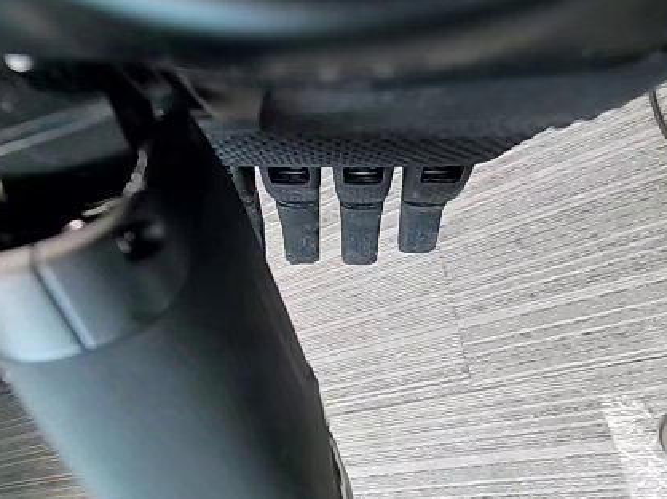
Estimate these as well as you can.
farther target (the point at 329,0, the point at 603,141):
the point at 603,141
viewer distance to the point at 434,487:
620 mm
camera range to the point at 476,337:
624 mm
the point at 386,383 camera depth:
677 mm
